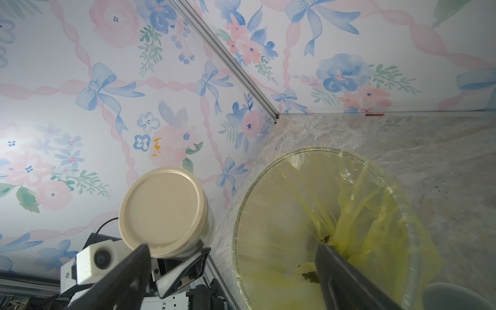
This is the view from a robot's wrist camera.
What lateral offset do the fingertips have to make up to be aligned with the tan lid at (161, 209)?
(A) right 2.8 inches
(B) left 2.8 inches
B
After going 1 inch forward, am I still short of the tan lid at (161, 209)?
(A) Yes
(B) No
A
